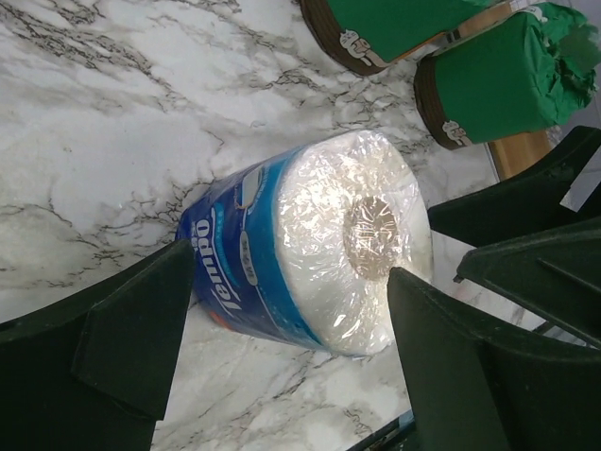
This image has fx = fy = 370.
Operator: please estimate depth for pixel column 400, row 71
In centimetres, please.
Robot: 38.8 cm
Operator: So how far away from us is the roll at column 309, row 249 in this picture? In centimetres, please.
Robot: 14.7 cm
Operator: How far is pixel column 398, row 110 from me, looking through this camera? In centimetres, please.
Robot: 38.0 cm
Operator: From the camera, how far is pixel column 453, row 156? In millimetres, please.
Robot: 438 mm
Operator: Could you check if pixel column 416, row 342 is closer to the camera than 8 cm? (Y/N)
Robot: N
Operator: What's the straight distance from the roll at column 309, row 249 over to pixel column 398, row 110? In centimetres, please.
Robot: 28.3 cm
